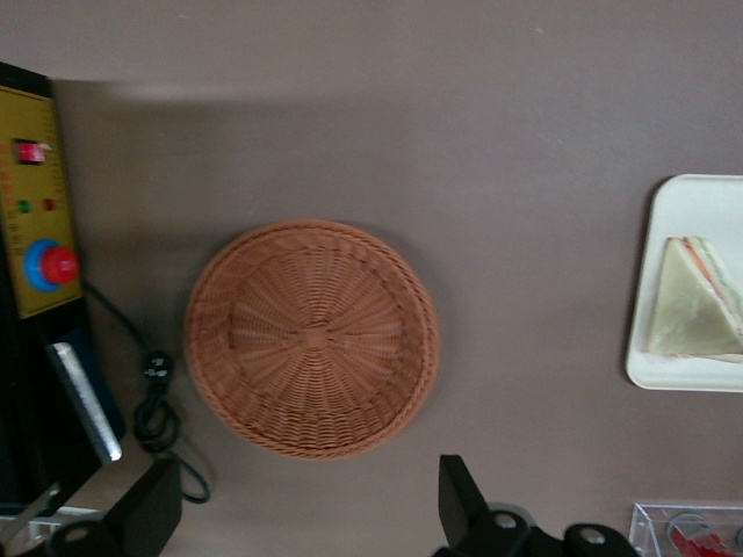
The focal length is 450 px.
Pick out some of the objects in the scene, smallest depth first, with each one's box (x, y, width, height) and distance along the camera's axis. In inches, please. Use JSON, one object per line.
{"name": "black yellow control box", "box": [0, 64, 118, 450], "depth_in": 19.5}
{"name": "white rectangular plate", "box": [626, 175, 117, 217], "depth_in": 20.5}
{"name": "brown wicker basket", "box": [186, 220, 253, 240], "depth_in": 22.1}

